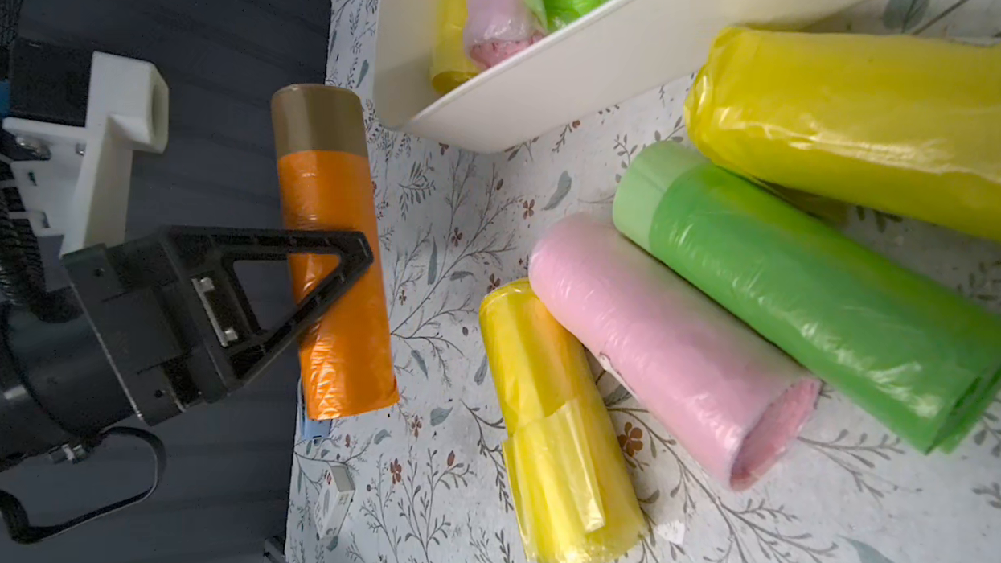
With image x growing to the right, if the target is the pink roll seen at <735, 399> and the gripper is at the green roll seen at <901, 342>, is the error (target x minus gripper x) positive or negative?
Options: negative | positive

negative

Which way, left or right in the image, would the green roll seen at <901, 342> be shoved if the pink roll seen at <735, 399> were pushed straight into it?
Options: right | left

right

